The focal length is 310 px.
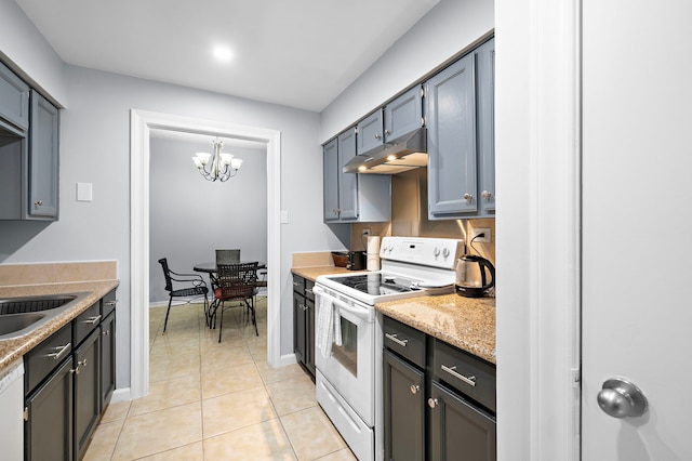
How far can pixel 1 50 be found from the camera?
1.47 metres

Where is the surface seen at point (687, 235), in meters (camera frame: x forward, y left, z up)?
(0.54, -0.60, -0.01)

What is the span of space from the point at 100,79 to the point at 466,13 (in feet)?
8.17

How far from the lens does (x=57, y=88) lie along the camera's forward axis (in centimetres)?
205

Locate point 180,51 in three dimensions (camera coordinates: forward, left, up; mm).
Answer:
(2029, 1088, 1173)

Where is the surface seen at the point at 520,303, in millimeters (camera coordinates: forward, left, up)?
(757, -427, -178)

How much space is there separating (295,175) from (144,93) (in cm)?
132

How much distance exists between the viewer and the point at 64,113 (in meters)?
2.17

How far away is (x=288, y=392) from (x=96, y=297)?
4.74ft

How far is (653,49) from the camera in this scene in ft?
1.90

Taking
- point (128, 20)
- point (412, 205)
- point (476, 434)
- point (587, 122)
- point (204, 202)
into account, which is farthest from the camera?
point (204, 202)

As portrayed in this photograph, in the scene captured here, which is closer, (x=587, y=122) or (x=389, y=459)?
(x=587, y=122)

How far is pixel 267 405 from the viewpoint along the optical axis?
7.24ft

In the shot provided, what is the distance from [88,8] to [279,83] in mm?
1185

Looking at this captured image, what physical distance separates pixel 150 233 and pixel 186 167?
1.19 meters

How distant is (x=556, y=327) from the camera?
694 mm

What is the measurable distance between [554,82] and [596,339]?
1.86 feet

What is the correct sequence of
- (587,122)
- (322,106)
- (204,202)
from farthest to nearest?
(204,202)
(322,106)
(587,122)

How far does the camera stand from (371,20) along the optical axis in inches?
68.7

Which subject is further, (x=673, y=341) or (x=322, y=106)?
(x=322, y=106)

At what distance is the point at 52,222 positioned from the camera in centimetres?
213

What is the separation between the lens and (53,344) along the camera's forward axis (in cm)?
129

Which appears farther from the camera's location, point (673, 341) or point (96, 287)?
point (96, 287)
